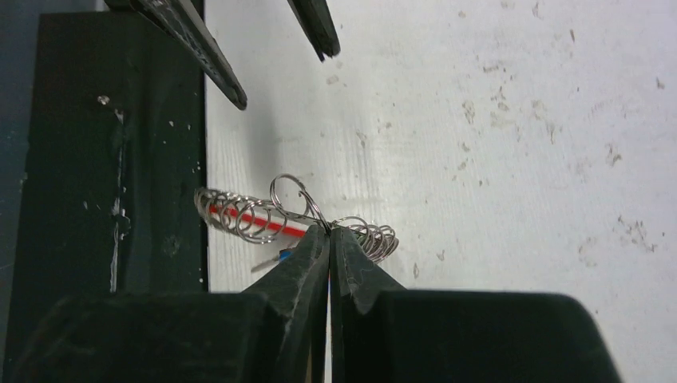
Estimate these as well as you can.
How far does the spot at (x=54, y=215) lie from the point of view of this shot? No need to be exact.
approximately 10 inches
How far does the spot at (x=71, y=184) lie from the point of view of this shot? No need to be exact.
approximately 10 inches
How far does the spot at (x=340, y=264) lie from the point of view of this shot? No need to be exact.
approximately 4 inches
How far does the spot at (x=87, y=187) lie from the point of view of this shot? No need to be exact.
approximately 10 inches
